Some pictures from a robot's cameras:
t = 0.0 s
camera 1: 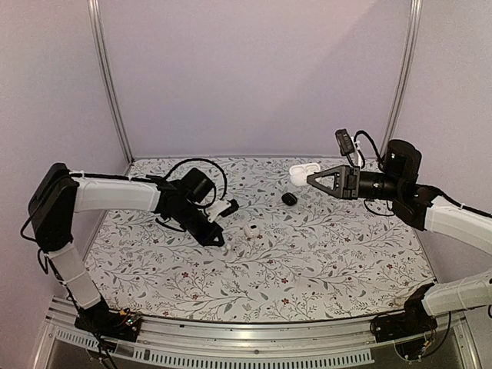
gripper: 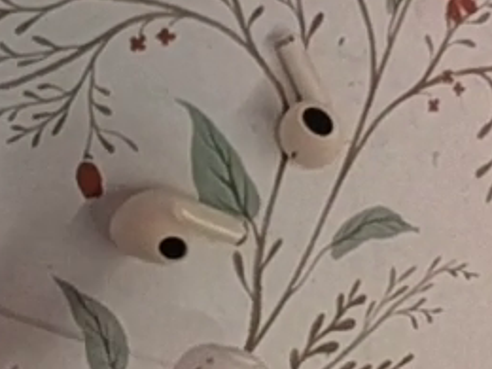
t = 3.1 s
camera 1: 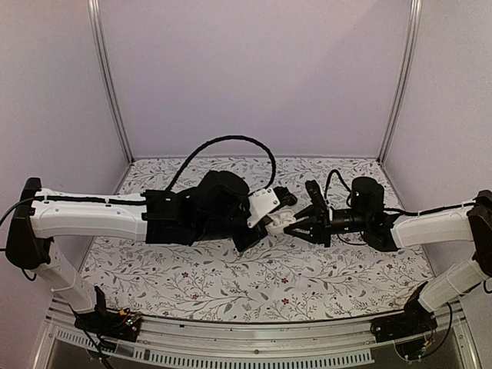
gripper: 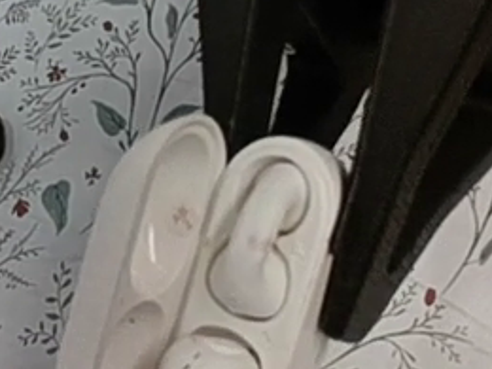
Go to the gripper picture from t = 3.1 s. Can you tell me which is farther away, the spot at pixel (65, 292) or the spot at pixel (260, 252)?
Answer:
For the spot at pixel (65, 292) versus the spot at pixel (260, 252), the deeper object is the spot at pixel (65, 292).
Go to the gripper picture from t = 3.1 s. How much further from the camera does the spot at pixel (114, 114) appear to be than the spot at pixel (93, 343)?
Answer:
Measured from the camera, the spot at pixel (114, 114) sits behind the spot at pixel (93, 343) by 28.0cm.
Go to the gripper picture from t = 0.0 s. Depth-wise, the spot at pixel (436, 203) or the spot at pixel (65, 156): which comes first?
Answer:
Of the spot at pixel (436, 203) and the spot at pixel (65, 156), the one in front from the camera's view is the spot at pixel (65, 156).
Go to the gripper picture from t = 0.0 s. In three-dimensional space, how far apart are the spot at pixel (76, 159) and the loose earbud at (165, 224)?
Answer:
As the crow flies, the spot at pixel (76, 159) to the loose earbud at (165, 224) is 2.5cm.
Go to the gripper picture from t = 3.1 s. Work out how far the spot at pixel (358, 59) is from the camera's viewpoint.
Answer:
The spot at pixel (358, 59) sits 15.6cm from the camera.
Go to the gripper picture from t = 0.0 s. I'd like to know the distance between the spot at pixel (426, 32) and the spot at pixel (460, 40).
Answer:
The real-world distance between the spot at pixel (426, 32) and the spot at pixel (460, 40) is approximately 1.3cm.
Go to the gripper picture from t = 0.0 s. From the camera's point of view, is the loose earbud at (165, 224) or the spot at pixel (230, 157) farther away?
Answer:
From the camera's viewpoint, the farther of the spot at pixel (230, 157) and the loose earbud at (165, 224) is the spot at pixel (230, 157).
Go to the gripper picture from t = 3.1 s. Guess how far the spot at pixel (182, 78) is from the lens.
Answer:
The camera is separated from the spot at pixel (182, 78) by 38.3cm.
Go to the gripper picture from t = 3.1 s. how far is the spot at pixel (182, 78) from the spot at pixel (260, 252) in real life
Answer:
The estimated distance from the spot at pixel (182, 78) to the spot at pixel (260, 252) is 29.0cm.
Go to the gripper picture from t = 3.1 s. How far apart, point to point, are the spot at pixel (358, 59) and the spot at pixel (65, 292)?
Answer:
A string stretched from the spot at pixel (358, 59) to the spot at pixel (65, 292) would measure 24.2cm.
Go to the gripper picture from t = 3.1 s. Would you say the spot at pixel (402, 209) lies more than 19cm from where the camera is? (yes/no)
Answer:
No.
